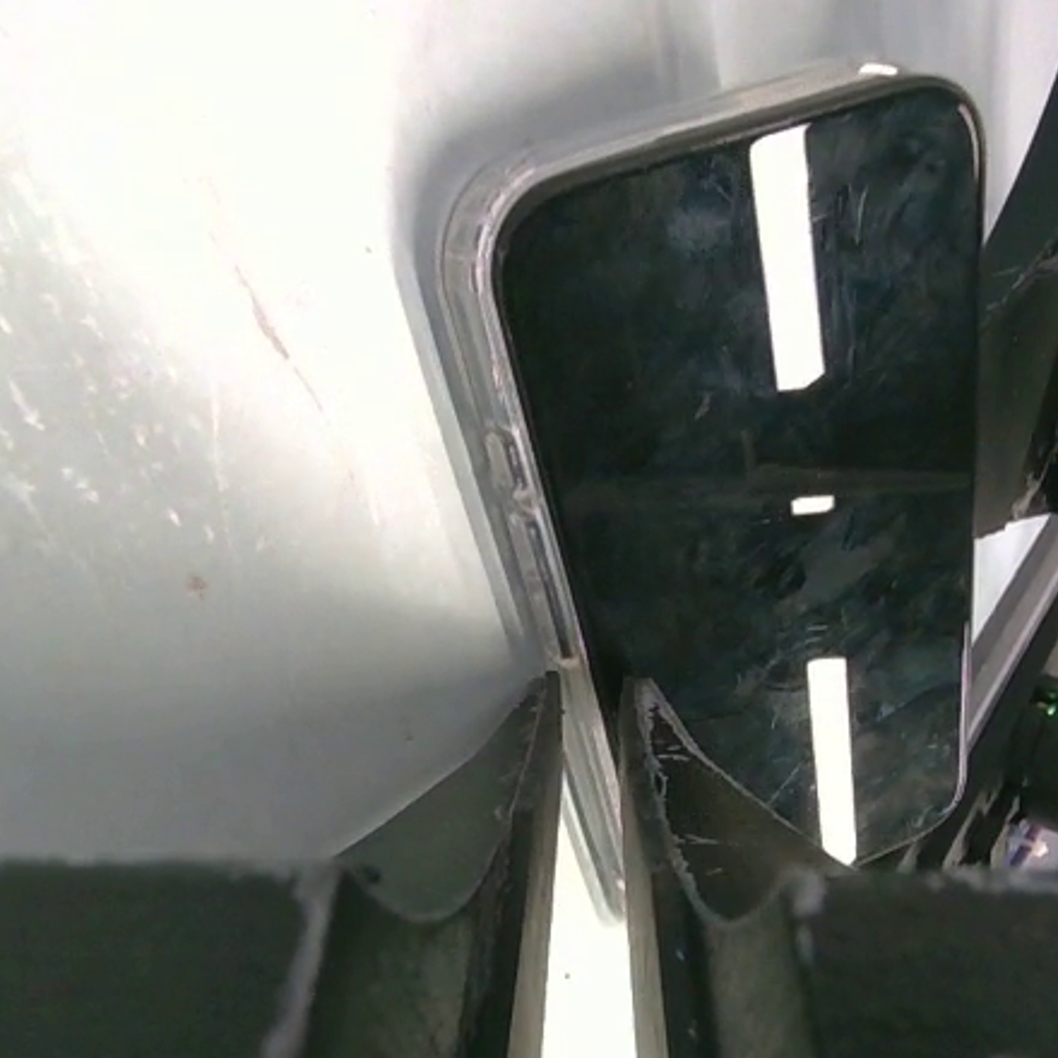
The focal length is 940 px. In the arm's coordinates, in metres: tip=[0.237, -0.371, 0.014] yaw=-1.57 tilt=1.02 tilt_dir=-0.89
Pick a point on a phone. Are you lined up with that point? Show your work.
Phone: at (712, 306)
Going straight down, the gripper lands at: (583, 696)
Gap right in the picture: about 0.004 m
Gap up in the picture: about 0.059 m
Picture right, in the arm's axes = (cos(yaw), sin(yaw)) = (cos(-1.57), sin(-1.57)) = (0.001, -1.000)
Picture up, in the arm's axes = (-sin(yaw), cos(yaw)) = (1.000, 0.001)
Move = gap right * picture right + gap up * picture up = 0.004 * (0.001, -1.000) + 0.059 * (1.000, 0.001) = (0.059, -0.004) m
Goal = tip + move = (0.237, -0.371) + (0.059, -0.004) = (0.296, -0.375) m
Distance to move = sqrt(0.059^2 + (-0.004)^2) = 0.059 m
Lined up (within 0.02 m)? 0.059 >= 0.02, so no
